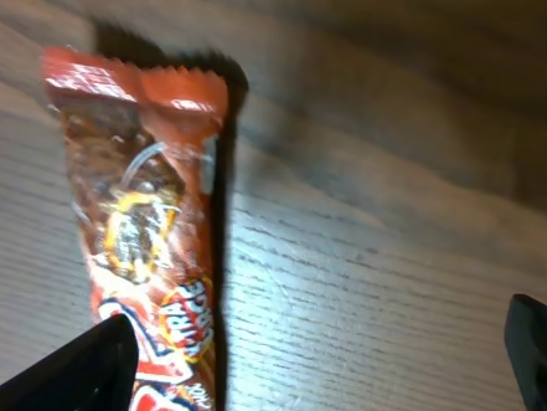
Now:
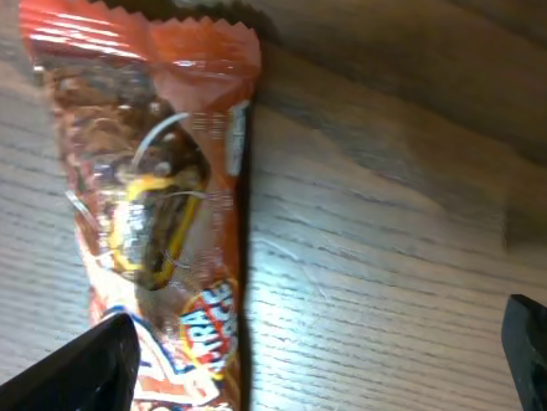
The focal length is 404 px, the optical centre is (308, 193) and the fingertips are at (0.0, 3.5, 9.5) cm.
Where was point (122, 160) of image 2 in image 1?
[114, 180]
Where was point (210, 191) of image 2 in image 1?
[185, 206]
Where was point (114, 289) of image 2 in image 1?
[108, 283]
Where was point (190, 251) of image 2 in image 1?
[169, 254]
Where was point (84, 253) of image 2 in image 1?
[85, 253]
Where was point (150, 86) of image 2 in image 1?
[137, 121]
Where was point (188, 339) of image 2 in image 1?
[167, 327]
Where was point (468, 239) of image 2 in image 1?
[405, 249]
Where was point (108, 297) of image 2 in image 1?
[104, 290]
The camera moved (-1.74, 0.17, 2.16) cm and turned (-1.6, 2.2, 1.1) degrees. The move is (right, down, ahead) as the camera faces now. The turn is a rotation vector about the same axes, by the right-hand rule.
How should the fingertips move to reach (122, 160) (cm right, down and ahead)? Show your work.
Match in image 1: (114, 180)
Lens distortion: small
Without the rotation = (114, 180) rotated by (1.6, -2.2, -1.1) degrees = (94, 172)
Shift in x = 94 − 122 = -28 px
Pixels from centre = 94 − 308 = -214 px
Depth = (focal length × move right − pixels from centre × move ahead) ÷ shift = (404 × (-1.74) − (-214) × 2.16) ÷ (-28) = (-702.96 − (-462.24)) ÷ (-28) = -240.72 ÷ (-28) = 8.6 cm
Right of the camera = (x − centre x) × depth ÷ focal length = (122 − 308) × 8.6 ÷ 404 = -4.0 cm
Down from the camera = (y − centre y) × depth ÷ focal length = (160 − 193) × 8.6 ÷ 404 = -0.7 cm
From the fingertips = (right, down, depth) − fingertips = (-4.0, -0.7, 8.6) − (0.0, 3.5, 9.5) = (-4.0, -4.2, -0.9) cm
Between the fingers? no
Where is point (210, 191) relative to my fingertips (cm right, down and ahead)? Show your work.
Match in image 1: (185, 206)
Lens distortion: small
Without the rotation = (185, 206) rotated by (1.6, -2.2, -1.1) degrees = (168, 197)
Shift in x = 168 − 210 = -42 px
Pixels from centre = 168 − 308 = -140 px
Depth = (focal length × move right − pixels from centre × move ahead) ÷ shift = (404 × (-1.74) − (-140) × 2.16) ÷ (-42) = (-702.96 − (-302.4)) ÷ (-42) = -400.56 ÷ (-42) = 9.5 cm
Right of the camera = (x − centre x) × depth ÷ focal length = (210 − 308) × 9.5 ÷ 404 = -2.3 cm
Down from the camera = (y − centre y) × depth ÷ focal length = (191 − 193) × 9.5 ÷ 404 = 0.0 cm
From the fingertips = (right, down, depth) − fingertips = (-2.3, 0.0, 9.5) − (0.0, 3.5, 9.5) = (-2.3, -3.5, 0.0) cm
Between the fingers? no
